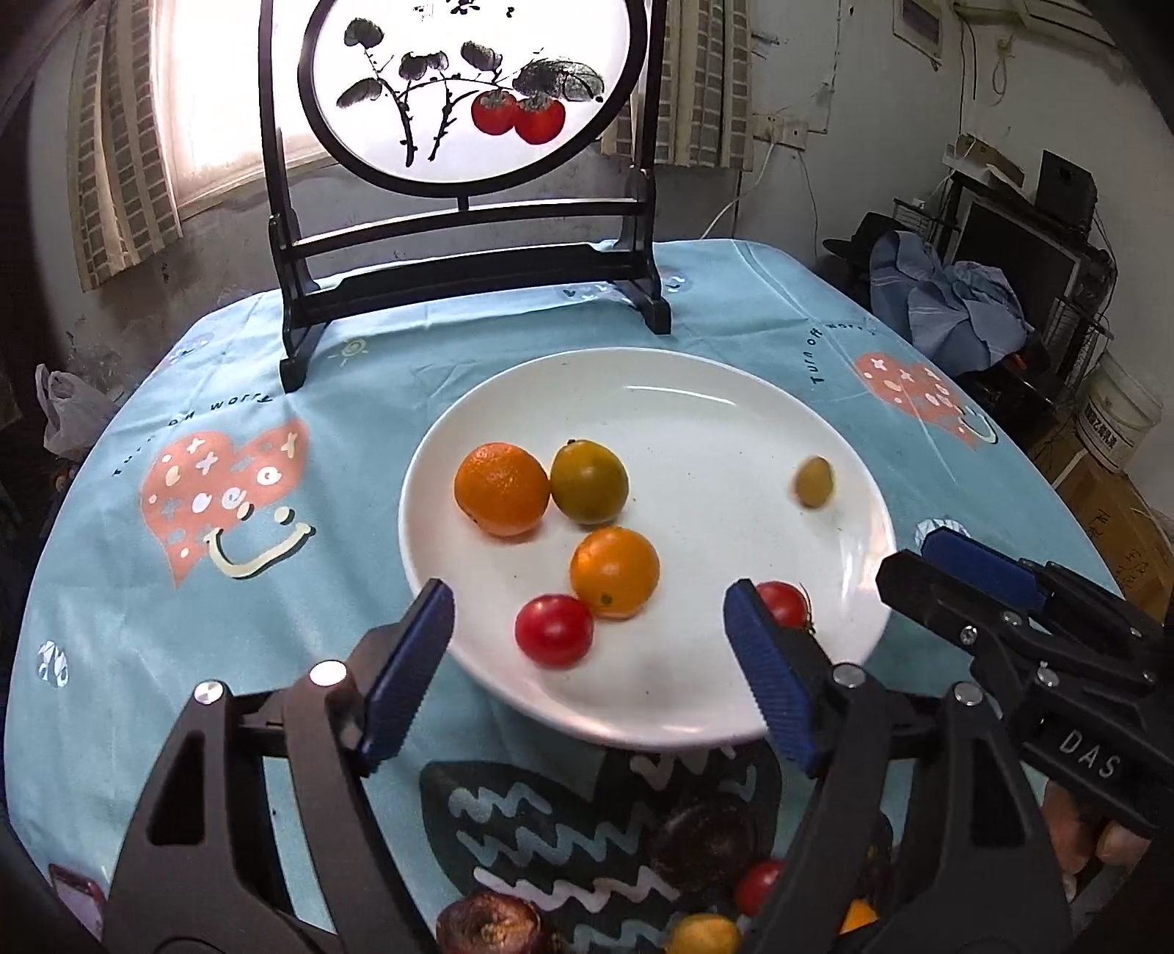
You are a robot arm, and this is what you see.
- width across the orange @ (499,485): 4.5 cm
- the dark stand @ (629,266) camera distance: 42.2 cm
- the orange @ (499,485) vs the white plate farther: the white plate
